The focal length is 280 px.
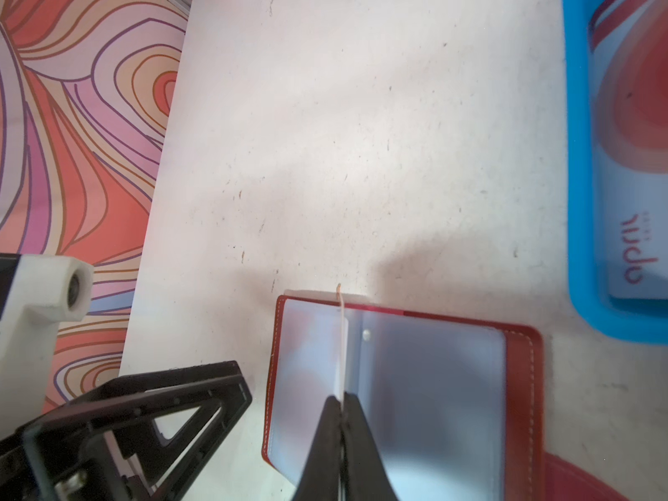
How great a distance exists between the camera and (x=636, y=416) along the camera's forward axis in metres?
0.087

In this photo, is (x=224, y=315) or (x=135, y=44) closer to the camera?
(x=224, y=315)

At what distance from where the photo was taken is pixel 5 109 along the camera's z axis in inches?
16.05

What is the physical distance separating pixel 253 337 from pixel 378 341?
12.3 centimetres

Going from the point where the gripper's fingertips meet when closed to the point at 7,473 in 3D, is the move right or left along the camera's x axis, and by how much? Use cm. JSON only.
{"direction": "left", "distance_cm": 12.6}

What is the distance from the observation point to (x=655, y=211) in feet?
0.258

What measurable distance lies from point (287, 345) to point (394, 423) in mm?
83

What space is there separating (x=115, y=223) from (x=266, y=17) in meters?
0.411

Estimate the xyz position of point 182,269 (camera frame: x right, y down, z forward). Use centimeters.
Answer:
(-18.8, 2.2, 35.0)

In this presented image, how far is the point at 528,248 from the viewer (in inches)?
4.48

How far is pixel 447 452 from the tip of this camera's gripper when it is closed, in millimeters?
59

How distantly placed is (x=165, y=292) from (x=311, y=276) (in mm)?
275

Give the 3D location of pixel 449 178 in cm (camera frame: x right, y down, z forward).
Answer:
(5.9, -3.4, 14.1)

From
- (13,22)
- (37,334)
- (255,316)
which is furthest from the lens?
(13,22)

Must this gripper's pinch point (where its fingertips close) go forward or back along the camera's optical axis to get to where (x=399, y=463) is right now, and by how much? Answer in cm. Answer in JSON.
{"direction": "forward", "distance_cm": 3.4}

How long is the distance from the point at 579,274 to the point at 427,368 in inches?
2.91

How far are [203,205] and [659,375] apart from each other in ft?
1.217

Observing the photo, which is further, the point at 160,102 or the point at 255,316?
the point at 160,102

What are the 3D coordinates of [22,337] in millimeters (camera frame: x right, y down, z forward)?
(-147, 38, 134)

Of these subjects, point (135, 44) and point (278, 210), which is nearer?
point (278, 210)

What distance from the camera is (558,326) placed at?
4.08 inches

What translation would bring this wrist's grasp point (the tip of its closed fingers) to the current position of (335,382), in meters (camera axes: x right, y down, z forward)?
(0.001, 0.019, 0.062)

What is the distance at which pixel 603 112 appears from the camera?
9.5 centimetres

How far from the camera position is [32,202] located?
42.8 centimetres

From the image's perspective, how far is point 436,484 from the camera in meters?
0.116

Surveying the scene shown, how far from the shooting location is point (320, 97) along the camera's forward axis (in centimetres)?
22.3

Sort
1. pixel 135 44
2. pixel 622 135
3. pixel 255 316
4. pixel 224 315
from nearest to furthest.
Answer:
pixel 622 135 → pixel 255 316 → pixel 224 315 → pixel 135 44
